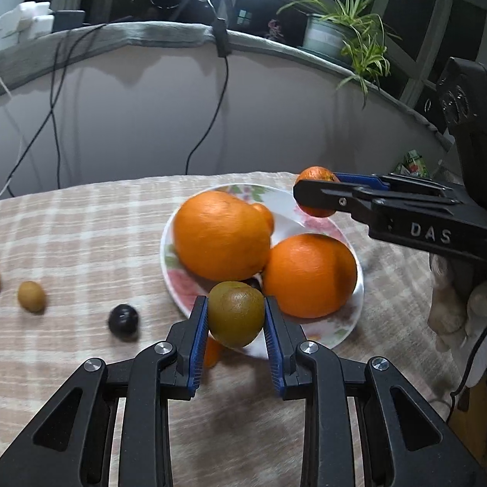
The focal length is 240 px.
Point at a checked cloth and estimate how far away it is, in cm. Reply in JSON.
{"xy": [67, 232], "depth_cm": 19.1}
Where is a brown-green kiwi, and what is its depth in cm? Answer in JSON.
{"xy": [236, 313], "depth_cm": 10.4}
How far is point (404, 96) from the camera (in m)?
1.382
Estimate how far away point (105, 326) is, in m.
0.150
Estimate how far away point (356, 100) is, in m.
0.435
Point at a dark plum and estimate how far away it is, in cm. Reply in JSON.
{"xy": [123, 320], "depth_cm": 14.0}
